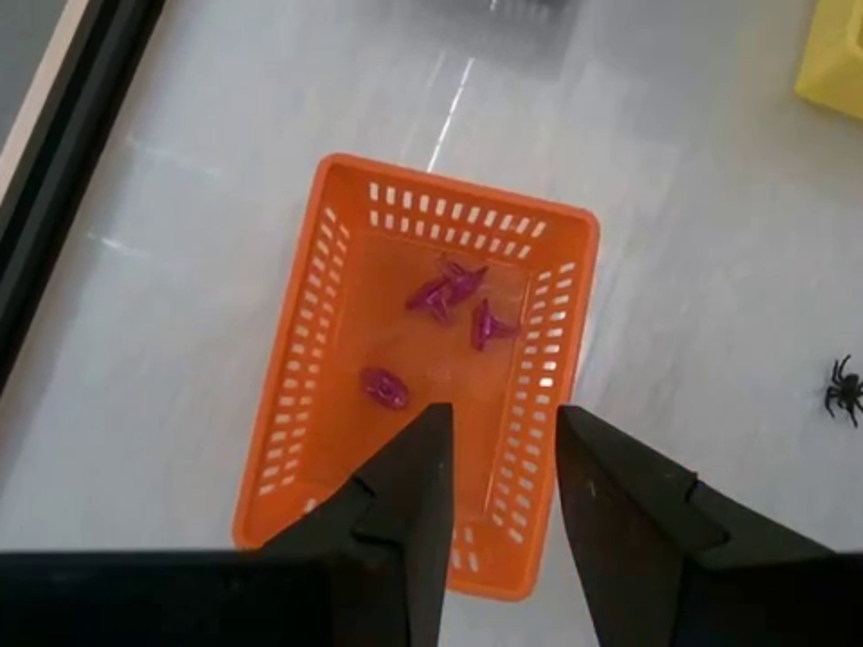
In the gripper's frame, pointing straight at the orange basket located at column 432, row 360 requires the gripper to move down.
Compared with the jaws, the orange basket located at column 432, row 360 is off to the left.
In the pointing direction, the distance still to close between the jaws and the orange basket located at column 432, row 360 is 15.7 centimeters.
